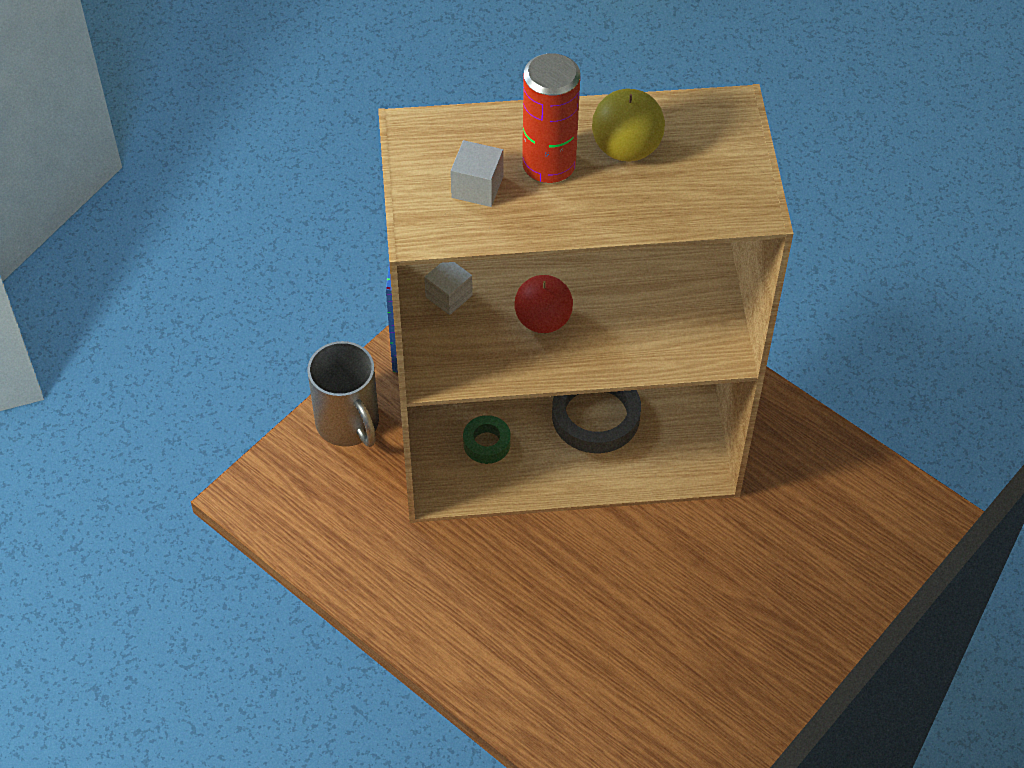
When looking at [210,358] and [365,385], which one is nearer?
[365,385]

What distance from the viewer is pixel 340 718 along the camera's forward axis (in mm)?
2929

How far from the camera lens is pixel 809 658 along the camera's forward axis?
211.4cm

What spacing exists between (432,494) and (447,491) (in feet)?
0.059

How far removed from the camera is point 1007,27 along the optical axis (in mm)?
3781

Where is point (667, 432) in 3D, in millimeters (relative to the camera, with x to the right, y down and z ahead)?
(187, 58, 2275)

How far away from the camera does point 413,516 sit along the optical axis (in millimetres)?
2198

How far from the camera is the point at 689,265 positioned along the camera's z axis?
83.11 inches

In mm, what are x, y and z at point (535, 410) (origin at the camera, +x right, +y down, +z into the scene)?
(29, 32, 2292)

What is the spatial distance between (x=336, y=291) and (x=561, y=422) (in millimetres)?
1222

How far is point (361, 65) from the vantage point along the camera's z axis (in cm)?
371.2

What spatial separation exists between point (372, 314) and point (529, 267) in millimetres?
1289

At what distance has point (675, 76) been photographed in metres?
3.701

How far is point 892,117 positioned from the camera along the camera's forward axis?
3.643 meters

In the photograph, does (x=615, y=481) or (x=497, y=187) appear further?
(x=615, y=481)

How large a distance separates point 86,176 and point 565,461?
1557 millimetres

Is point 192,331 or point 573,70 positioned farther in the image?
point 192,331
